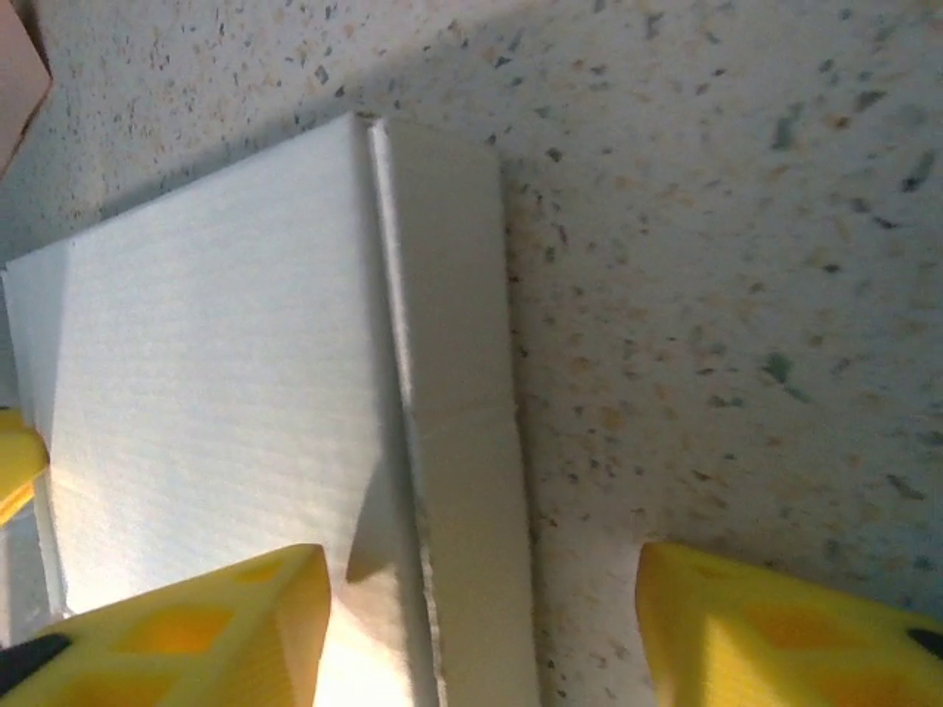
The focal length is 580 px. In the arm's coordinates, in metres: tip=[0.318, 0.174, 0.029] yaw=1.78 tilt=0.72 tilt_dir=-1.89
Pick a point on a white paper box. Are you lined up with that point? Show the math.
White paper box: at (270, 342)
Going straight down, the gripper lands at: (482, 573)
Gap right in the picture ≈ -0.036 m
Gap up in the picture ≈ 0.036 m
Picture right, in the arm's axes = (cos(yaw), sin(yaw)) = (cos(1.78), sin(1.78)) = (-0.208, 0.978)
Picture up, in the arm's axes = (-sin(yaw), cos(yaw)) = (-0.978, -0.208)
Move = gap right × picture right + gap up × picture up = -0.036 × (-0.208, 0.978) + 0.036 × (-0.978, -0.208) = (-0.028, -0.043) m
New position = tip + move = (0.318, 0.174) + (-0.028, -0.043) = (0.290, 0.131) m
Length of the move = √((-0.028)² + (-0.043)²) = 0.051 m
Lined up (within 0.02 m)? 0.051 ≥ 0.02, so no
